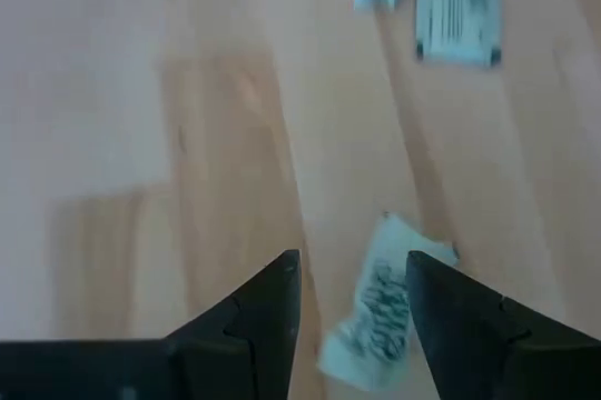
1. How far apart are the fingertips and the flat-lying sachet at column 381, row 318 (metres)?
The flat-lying sachet at column 381, row 318 is 0.025 m away.
